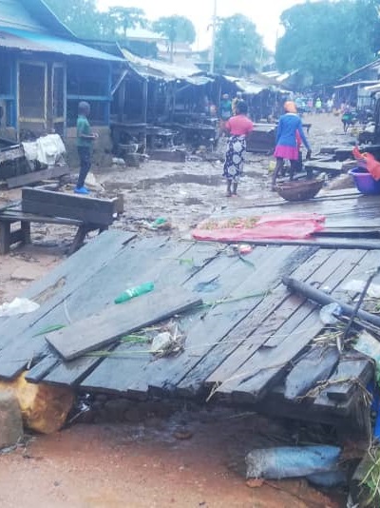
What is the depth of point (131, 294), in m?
4.617
